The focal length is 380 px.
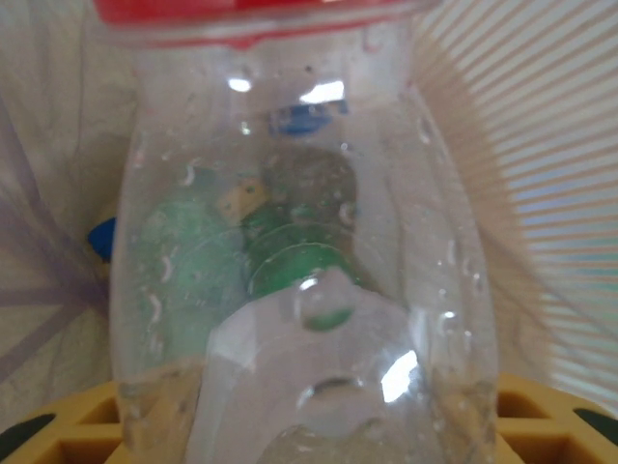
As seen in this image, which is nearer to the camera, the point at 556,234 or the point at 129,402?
the point at 129,402

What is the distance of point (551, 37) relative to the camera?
0.385 feet

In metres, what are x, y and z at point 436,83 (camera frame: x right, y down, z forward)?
(0.059, -0.065, 0.168)

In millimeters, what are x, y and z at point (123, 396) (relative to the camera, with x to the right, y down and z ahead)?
(-35, 32, 71)

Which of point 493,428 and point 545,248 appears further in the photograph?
point 545,248

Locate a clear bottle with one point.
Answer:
(309, 242)

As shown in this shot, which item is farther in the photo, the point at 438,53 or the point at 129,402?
the point at 438,53

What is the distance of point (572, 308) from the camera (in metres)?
0.14

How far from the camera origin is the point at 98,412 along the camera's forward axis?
6.6cm

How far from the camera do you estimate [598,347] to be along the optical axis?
132 mm

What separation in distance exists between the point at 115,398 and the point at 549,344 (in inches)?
6.20

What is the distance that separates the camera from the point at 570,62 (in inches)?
4.57

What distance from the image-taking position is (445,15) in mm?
143

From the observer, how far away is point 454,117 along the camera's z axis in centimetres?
16.8

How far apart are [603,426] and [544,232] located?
0.337 ft

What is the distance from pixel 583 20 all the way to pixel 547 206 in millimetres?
62

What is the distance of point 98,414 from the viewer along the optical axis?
6.6 centimetres

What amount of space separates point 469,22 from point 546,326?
0.12 metres
